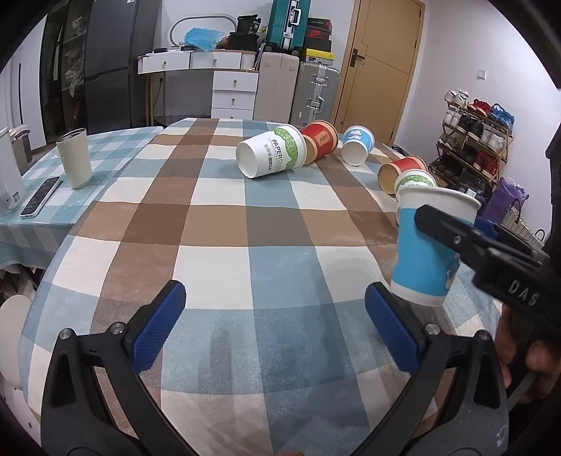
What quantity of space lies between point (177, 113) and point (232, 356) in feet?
8.989

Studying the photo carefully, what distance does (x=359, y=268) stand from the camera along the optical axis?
228mm

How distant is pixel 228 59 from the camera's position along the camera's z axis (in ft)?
4.849

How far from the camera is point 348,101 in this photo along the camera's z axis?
8.694 feet

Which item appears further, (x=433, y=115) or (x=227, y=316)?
(x=433, y=115)

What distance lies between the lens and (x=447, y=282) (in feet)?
0.390

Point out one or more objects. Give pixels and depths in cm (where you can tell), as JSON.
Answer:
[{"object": "checked tablecloth", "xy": [224, 225], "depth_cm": 25.1}, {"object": "cream tumbler", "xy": [74, 158]}, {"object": "phone", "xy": [40, 196]}]

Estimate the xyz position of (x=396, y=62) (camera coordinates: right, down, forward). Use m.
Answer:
(1.811, -2.400, 2.183)

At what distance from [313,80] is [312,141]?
194.5cm

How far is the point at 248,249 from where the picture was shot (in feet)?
0.747

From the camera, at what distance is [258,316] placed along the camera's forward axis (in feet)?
0.560

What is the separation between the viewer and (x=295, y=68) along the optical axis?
168.3 centimetres

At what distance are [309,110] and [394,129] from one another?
1951mm

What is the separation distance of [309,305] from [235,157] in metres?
0.310

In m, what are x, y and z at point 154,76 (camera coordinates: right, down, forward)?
(-1.380, -1.657, 1.749)

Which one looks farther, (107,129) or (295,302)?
(107,129)

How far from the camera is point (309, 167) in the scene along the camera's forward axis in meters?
0.406

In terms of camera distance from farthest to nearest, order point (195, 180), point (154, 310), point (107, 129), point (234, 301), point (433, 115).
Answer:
point (433, 115)
point (107, 129)
point (195, 180)
point (234, 301)
point (154, 310)
